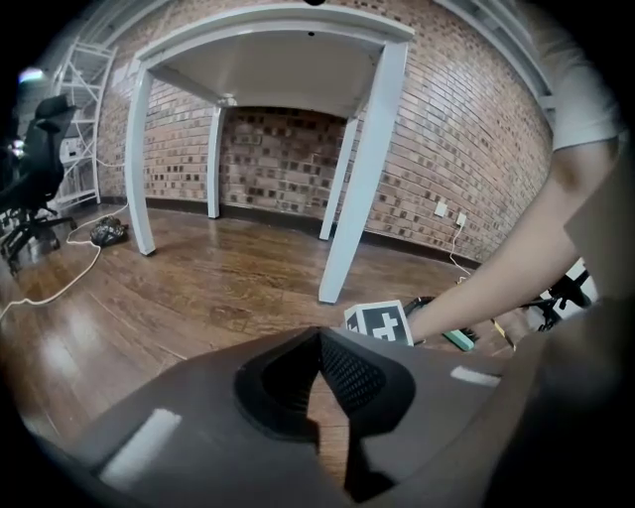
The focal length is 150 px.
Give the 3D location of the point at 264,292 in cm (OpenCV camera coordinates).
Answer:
(-16.0, 11.9, 43.6)

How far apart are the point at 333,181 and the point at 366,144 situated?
0.51m

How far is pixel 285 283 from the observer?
49.1 cm

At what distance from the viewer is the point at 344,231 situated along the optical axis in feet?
1.10

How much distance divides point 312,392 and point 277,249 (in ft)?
1.86

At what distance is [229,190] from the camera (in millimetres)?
832

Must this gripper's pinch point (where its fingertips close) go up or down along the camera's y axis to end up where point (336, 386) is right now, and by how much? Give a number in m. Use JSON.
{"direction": "down", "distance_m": 0.035}

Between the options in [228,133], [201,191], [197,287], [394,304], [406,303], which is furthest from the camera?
[201,191]

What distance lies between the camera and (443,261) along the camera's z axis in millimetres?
1067

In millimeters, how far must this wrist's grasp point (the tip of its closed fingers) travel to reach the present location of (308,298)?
355

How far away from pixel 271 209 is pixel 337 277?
2.287ft

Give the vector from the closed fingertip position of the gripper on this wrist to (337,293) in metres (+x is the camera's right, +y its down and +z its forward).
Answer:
(0.053, 0.062, 0.312)

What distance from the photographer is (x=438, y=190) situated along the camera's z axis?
2.665ft

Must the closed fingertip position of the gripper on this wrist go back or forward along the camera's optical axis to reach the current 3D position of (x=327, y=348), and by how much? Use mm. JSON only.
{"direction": "back", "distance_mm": 19}

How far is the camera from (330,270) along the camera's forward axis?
388mm

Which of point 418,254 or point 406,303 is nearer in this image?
point 406,303

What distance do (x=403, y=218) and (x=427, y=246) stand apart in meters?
0.34

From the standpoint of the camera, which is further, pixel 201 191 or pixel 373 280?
pixel 201 191

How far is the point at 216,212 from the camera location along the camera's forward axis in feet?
2.79

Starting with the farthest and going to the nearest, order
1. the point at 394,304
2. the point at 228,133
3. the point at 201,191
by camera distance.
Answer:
the point at 201,191, the point at 228,133, the point at 394,304

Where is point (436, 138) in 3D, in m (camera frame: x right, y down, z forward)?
(0.759, -0.735, 0.658)

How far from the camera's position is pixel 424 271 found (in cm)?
81.3

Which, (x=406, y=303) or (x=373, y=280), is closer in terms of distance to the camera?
(x=406, y=303)

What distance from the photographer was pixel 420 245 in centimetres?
99.9

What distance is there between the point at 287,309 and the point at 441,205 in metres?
1.18

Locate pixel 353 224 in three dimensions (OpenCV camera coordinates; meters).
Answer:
(0.082, -0.064, 0.326)

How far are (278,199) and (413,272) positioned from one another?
0.91m
